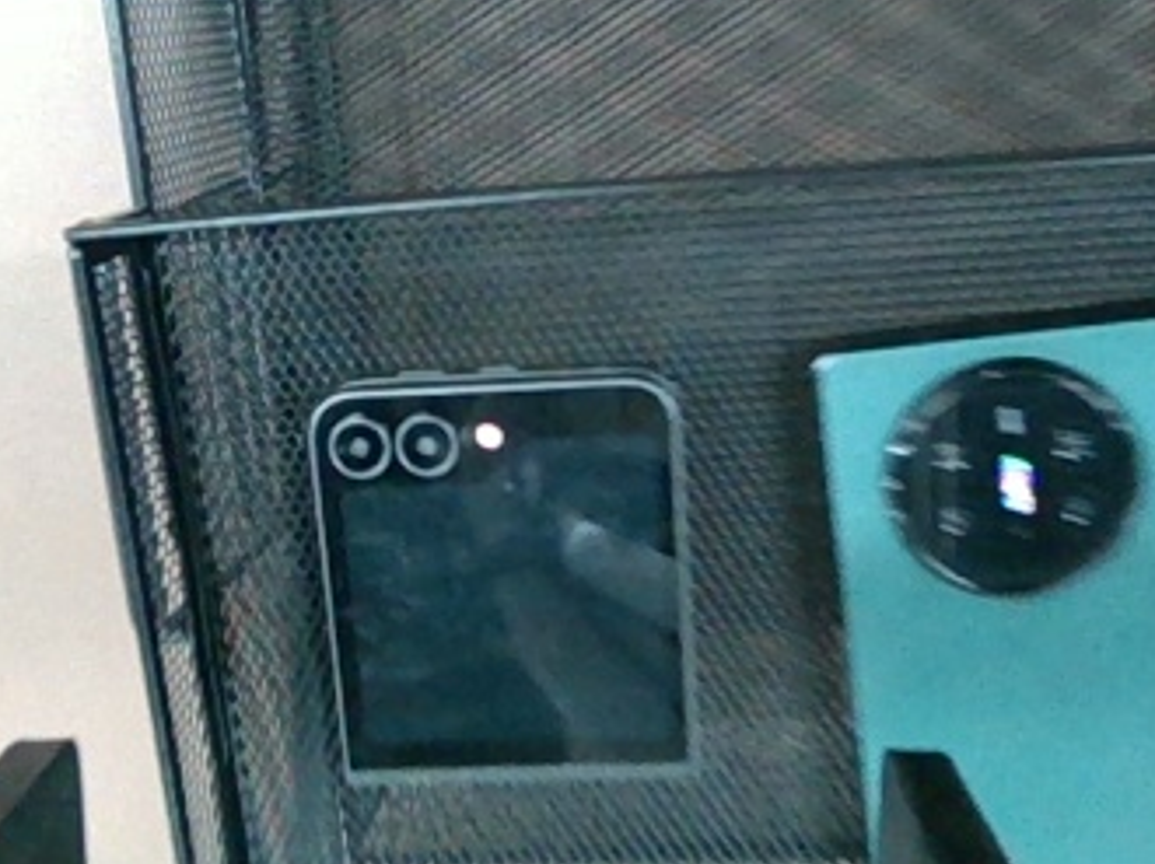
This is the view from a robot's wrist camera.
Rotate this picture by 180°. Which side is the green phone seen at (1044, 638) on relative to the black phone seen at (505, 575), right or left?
left

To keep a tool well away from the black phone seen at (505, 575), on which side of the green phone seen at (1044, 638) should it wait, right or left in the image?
right

